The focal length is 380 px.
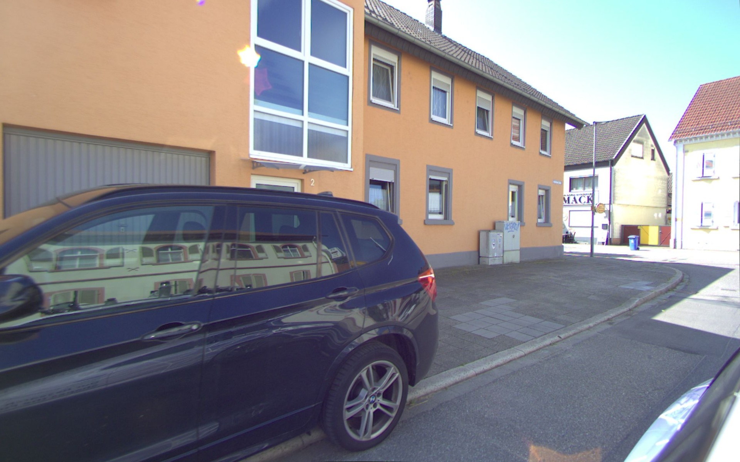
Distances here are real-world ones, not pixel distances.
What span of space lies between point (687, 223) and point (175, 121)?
31588 millimetres

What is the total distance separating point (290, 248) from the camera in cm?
225

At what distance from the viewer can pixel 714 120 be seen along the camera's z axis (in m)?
24.8

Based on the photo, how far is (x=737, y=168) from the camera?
23.5 m

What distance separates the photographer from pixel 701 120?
2551 centimetres

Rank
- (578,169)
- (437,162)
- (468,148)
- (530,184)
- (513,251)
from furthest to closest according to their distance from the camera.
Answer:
(578,169)
(530,184)
(513,251)
(468,148)
(437,162)

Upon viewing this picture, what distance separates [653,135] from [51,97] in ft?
131

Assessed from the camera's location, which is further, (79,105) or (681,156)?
(681,156)

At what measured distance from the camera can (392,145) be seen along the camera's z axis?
32.5 feet

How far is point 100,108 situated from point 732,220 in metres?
32.1

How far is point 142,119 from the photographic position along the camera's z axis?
5.18m

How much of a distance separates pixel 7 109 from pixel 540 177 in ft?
51.9

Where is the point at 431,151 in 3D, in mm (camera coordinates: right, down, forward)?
(1901, -2078, 10952)

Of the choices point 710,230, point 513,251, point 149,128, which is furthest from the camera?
point 710,230

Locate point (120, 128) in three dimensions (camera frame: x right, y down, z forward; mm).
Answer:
(-3196, -1239, 5001)

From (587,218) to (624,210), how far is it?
2.59 metres

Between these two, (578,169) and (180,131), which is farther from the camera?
(578,169)

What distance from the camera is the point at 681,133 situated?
25.8 metres

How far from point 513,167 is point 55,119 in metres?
13.2

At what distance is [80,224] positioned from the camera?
5.49ft

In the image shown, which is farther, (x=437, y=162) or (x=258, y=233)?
(x=437, y=162)

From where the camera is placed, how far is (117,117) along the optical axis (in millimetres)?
4986

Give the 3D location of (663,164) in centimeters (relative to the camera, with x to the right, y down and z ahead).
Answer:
(2591, -524, 3327)
